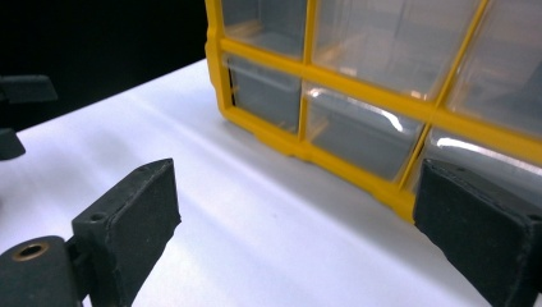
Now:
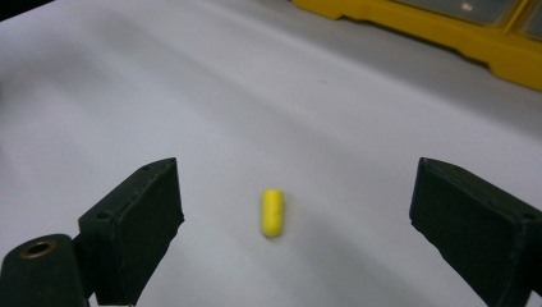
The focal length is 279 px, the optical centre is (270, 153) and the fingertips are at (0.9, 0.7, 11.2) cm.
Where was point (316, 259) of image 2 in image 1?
out of view
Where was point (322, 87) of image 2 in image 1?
[274, 221]
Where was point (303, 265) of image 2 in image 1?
out of view
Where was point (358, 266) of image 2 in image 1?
out of view
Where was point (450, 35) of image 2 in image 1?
[365, 184]
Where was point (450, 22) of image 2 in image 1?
[365, 175]
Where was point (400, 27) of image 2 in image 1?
[333, 171]
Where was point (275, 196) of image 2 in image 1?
out of view
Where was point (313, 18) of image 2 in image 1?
[271, 153]
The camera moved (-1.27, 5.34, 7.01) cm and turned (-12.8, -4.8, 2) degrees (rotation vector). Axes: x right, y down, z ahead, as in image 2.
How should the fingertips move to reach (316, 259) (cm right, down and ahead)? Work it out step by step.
Match in image 1: out of view, so can't triangulate
Estimated depth ≈ 14.0 cm
Right of the camera = (x − centre x) × depth / focal length = (316 − 270) × 14.0 / 279 = 2.3 cm
Down from the camera = (y − centre y) × depth / focal length = (259 − 153) × 14.0 / 279 = 5.3 cm
From the fingertips = (right, down, depth) − fingertips = (2.3, 5.3, 14.0) − (0.9, 0.7, 11.2) = (1.4, 4.6, 2.8) cm
Between the fingers? no
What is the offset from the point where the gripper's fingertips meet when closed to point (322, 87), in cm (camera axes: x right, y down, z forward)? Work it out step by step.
Match in image 1: (274, 221)
Lens distortion: small
Corrected for the turn = (274, 221) rotated by (12.8, 4.8, -2) degrees = (298, 157)
Parallax in y = 157 − 87 = 70 px
Pixels from centre = 157 − 153 = 4 px
Depth = (focal length × move down − pixels from centre × move ahead) / parallax = (279 × 5.34 − 4 × 7.01) / 70 = (1489.86 − 28.04) / 70 = 1461.82 / 70 = 20.9 cm
Right of the camera = (x − centre x) × depth / focal length = (322 − 270) × 20.9 / 279 = 3.9 cm
Down from the camera = (y − centre y) × depth / focal length = (87 − 153) × 20.9 / 279 = -4.9 cm
From the fingertips = (right, down, depth) − fingertips = (3.9, -4.9, 20.9) − (0.9, 0.7, 11.2) = (3.0, -5.6, 9.7) cm
Between the fingers? no
